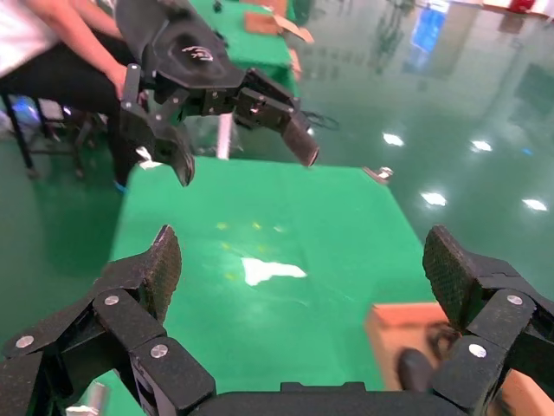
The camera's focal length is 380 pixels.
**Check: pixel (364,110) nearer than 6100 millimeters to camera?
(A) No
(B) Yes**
(B) Yes

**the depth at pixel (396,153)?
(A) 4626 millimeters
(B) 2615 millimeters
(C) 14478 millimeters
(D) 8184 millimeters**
(B) 2615 millimeters

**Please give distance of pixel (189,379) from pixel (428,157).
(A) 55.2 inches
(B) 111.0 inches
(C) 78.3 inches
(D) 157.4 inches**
(B) 111.0 inches

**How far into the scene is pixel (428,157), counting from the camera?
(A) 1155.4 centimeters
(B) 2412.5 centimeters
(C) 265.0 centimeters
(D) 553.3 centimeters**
(C) 265.0 centimeters

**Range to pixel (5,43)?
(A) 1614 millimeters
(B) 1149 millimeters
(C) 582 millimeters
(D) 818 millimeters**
(B) 1149 millimeters

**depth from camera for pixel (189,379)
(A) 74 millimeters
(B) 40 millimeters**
(A) 74 millimeters

